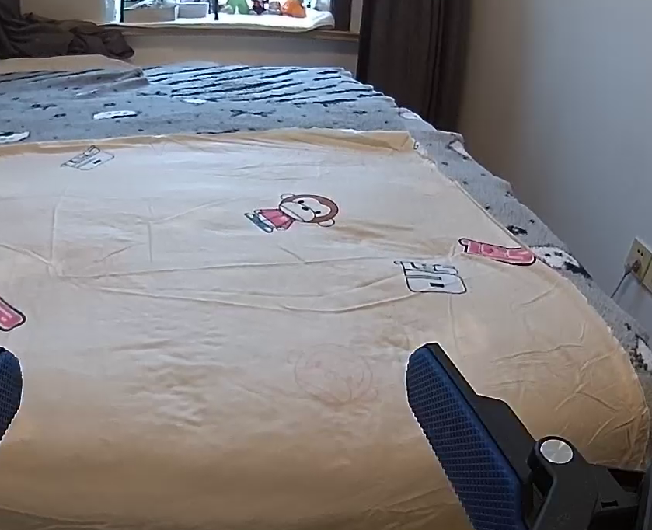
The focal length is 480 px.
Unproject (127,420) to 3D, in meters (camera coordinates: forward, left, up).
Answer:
(0.297, 0.131, -0.111)

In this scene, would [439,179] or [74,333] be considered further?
[439,179]

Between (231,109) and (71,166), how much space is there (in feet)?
1.267

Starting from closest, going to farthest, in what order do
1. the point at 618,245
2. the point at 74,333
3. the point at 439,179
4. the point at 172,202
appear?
the point at 74,333 → the point at 172,202 → the point at 439,179 → the point at 618,245

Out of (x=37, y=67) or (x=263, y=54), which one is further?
(x=263, y=54)

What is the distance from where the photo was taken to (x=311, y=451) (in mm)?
309

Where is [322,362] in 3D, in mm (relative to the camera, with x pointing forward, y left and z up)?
(373, 1, -76)

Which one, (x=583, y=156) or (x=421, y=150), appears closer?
(x=421, y=150)

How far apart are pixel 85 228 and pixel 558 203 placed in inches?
58.00

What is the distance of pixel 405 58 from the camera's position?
1.754 m

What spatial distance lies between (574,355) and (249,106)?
80.0cm

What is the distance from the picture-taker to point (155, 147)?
0.729 m

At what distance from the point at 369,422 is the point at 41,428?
0.230 metres

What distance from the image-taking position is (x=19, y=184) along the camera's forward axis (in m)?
0.573

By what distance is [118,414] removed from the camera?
299mm

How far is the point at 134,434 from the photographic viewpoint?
0.290m

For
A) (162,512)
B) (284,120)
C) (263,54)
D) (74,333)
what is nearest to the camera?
(162,512)

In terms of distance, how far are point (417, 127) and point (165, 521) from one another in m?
0.846

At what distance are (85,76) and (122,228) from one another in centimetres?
90.3

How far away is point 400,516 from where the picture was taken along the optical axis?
31.2 centimetres

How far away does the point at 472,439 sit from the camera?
9.1cm

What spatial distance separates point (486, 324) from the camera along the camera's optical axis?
0.431 meters

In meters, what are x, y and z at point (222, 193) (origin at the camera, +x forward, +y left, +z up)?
(0.617, 0.136, 0.095)
